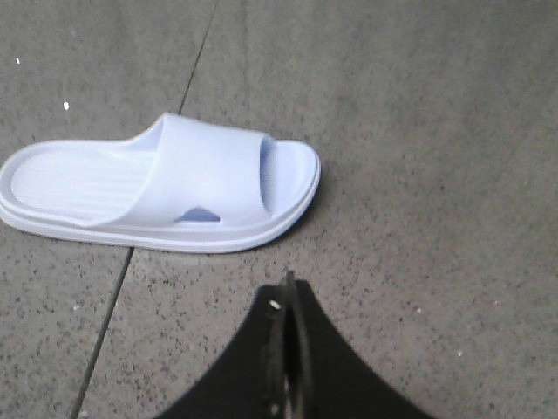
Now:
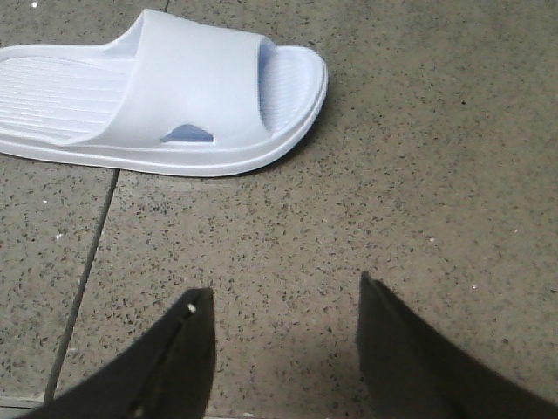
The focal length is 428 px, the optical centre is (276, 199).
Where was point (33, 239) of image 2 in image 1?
[52, 310]
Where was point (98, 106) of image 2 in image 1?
[120, 191]
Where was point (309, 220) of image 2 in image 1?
hidden
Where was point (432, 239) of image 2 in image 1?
[419, 309]
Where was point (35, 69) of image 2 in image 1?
[67, 160]
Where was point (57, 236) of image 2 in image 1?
[74, 308]
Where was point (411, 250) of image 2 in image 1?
[400, 319]
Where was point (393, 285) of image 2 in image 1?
[384, 353]
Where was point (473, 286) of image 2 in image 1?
[459, 353]
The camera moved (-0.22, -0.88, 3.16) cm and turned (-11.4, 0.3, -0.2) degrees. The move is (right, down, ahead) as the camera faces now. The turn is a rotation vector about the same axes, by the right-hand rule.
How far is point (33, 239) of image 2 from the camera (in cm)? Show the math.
Same point in image 1: (52, 310)
Lens distortion: small
Corrected for the turn = (52, 310) rotated by (11.4, -0.3, 0.2) degrees = (56, 222)
Parallax in x = 56 − 33 = 23 px
Pixels from centre = 56 − 276 = -220 px
Depth = (focal length × move right − pixels from centre × move ahead) / parallax = (428 × (-0.22) − (-220) × 3.16) / 23 = (-94.16 − (-695.2)) / 23 = 601.04 / 23 = 26.1 cm
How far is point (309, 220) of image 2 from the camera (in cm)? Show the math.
Same point in image 1: hidden, so can't triangulate
Depth ≈ 26.4 cm
